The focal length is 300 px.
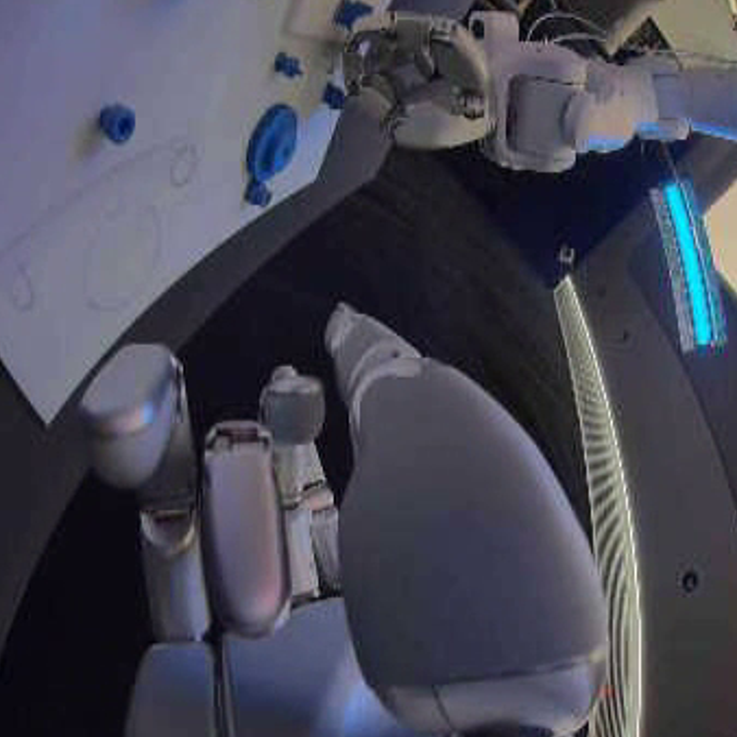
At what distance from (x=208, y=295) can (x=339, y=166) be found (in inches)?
11.80

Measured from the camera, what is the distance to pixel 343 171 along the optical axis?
20.08 inches

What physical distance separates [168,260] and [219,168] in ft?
0.229

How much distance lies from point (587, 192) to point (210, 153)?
3.147m

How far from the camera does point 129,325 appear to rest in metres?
0.192

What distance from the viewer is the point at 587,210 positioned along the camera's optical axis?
86.33 inches

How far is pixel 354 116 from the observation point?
15.41 inches

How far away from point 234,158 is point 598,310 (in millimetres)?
2763

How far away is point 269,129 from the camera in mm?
213

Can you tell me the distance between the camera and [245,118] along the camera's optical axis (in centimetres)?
19.2

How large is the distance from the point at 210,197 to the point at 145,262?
0.230ft

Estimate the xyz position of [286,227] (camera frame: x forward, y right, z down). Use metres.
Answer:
(0.427, -0.124, -0.175)

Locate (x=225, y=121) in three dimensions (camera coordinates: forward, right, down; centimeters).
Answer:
(17.4, -10.1, -14.6)

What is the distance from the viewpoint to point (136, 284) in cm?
17.4

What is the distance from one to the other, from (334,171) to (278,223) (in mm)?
150

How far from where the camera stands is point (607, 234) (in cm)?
218.0

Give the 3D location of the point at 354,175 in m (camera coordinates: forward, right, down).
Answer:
(0.597, -0.031, -0.338)

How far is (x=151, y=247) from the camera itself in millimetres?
173
